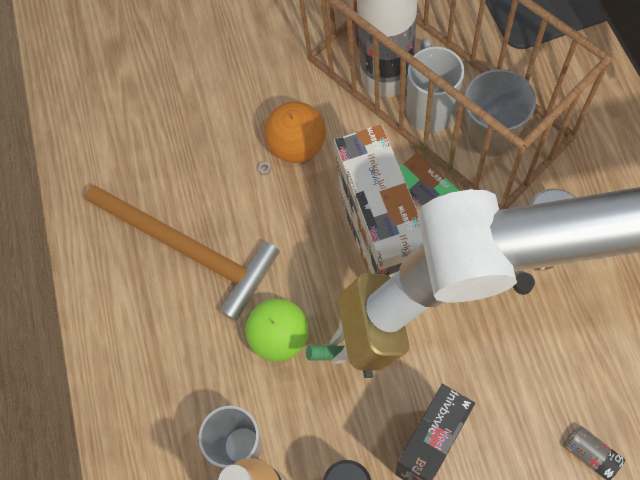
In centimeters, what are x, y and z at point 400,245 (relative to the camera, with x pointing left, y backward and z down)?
(-8.8, -87.6, 0.6)

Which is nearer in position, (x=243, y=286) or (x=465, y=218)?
(x=465, y=218)

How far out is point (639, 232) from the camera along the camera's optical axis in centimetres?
66.8

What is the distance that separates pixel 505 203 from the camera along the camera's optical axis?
1.05 metres

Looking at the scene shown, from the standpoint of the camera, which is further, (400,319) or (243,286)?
(243,286)

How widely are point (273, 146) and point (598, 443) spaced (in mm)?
553

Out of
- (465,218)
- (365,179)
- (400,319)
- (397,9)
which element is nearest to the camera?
(465,218)

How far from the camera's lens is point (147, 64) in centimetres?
121.2

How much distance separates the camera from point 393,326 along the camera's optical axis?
80.8 cm

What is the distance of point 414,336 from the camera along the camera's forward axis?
103.5cm

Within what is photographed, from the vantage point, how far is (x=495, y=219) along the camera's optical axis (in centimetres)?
69.7

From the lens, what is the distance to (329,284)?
1.07m

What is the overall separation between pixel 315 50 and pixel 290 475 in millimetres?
602

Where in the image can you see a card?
(424, 180)

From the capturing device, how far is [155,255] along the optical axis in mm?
1102

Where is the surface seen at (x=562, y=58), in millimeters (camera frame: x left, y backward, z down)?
(-350, -1161, -262)

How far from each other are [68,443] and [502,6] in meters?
1.33

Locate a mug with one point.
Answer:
[441, 101]

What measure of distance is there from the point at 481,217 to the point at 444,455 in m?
0.27
